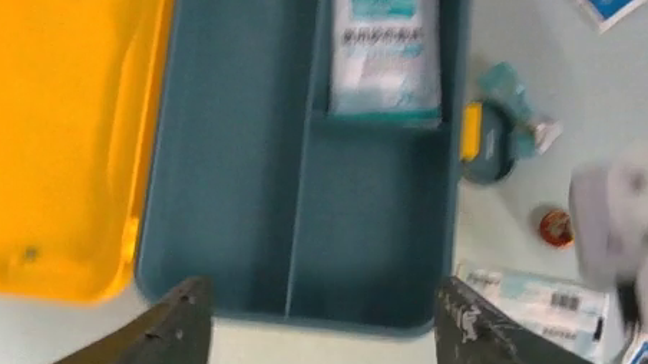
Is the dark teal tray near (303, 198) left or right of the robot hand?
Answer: left
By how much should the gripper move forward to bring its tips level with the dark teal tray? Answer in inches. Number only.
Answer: 5.3
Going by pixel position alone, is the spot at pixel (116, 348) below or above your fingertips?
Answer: below
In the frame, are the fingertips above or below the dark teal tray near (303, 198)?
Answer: below
